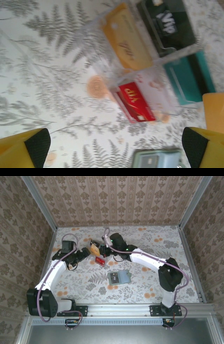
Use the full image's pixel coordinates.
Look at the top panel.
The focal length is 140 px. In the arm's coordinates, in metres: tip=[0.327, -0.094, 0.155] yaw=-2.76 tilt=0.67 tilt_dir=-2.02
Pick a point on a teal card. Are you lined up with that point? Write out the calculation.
Teal card: pixel (189, 77)
Where the gripper would land if it went straight down: (70, 105)
Error right in the picture ≈ 0.160 m
Error up in the picture ≈ 0.040 m
Picture right, in the arm's axes = (cos(yaw), sin(yaw)) = (cos(-2.76), sin(-2.76)) = (-0.928, -0.372)
Picture up, in the arm's axes = (-sin(yaw), cos(yaw)) = (0.372, -0.928)
Move = error right × picture right + error up × picture up = 0.160 × (-0.928, -0.372) + 0.040 × (0.372, -0.928) = (-0.134, -0.097) m
Goal = tip + move = (0.327, -0.094) + (-0.134, -0.097) = (0.193, -0.191) m
Distance to move = √((-0.134)² + (-0.097)²) = 0.165 m
Lined up (within 0.02 m)? 0.165 ≥ 0.02, so no
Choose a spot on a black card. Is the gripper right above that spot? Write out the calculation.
Black card: pixel (168, 24)
Where the gripper would land if it went straight down: (70, 105)
Error right in the picture ≈ 0.113 m
Error up in the picture ≈ 0.113 m
Picture right, in the arm's axes = (cos(yaw), sin(yaw)) = (cos(-2.76), sin(-2.76)) = (-0.928, -0.372)
Picture up, in the arm's axes = (-sin(yaw), cos(yaw)) = (0.372, -0.928)
Move = error right × picture right + error up × picture up = 0.113 × (-0.928, -0.372) + 0.113 × (0.372, -0.928) = (-0.063, -0.147) m
Goal = tip + move = (0.327, -0.094) + (-0.063, -0.147) = (0.264, -0.241) m
Distance to move = √((-0.063)² + (-0.147)²) = 0.160 m
Lined up (within 0.02 m)? 0.160 ≥ 0.02, so no
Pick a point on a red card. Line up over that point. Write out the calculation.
Red card: pixel (136, 103)
Where the gripper would land if it went straight down: (70, 105)
Error right in the picture ≈ 0.104 m
Error up in the picture ≈ -0.003 m
Picture right, in the arm's axes = (cos(yaw), sin(yaw)) = (cos(-2.76), sin(-2.76)) = (-0.928, -0.372)
Picture up, in the arm's axes = (-sin(yaw), cos(yaw)) = (0.372, -0.928)
Move = error right × picture right + error up × picture up = 0.104 × (-0.928, -0.372) + (-0.003) × (0.372, -0.928) = (-0.098, -0.036) m
Goal = tip + move = (0.327, -0.094) + (-0.098, -0.036) = (0.229, -0.130) m
Distance to move = √((-0.098)² + (-0.036)²) = 0.104 m
Already lined up (within 0.02 m)? 0.104 ≥ 0.02, so no
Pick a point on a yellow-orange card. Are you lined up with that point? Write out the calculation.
Yellow-orange card: pixel (128, 38)
Where the gripper would land if it went straight down: (70, 105)
Error right in the picture ≈ 0.068 m
Error up in the picture ≈ 0.097 m
Picture right, in the arm's axes = (cos(yaw), sin(yaw)) = (cos(-2.76), sin(-2.76)) = (-0.928, -0.372)
Picture up, in the arm's axes = (-sin(yaw), cos(yaw)) = (0.372, -0.928)
Move = error right × picture right + error up × picture up = 0.068 × (-0.928, -0.372) + 0.097 × (0.372, -0.928) = (-0.027, -0.115) m
Goal = tip + move = (0.327, -0.094) + (-0.027, -0.115) = (0.300, -0.209) m
Distance to move = √((-0.027)² + (-0.115)²) = 0.118 m
Lined up (within 0.02 m)? 0.118 ≥ 0.02, so no
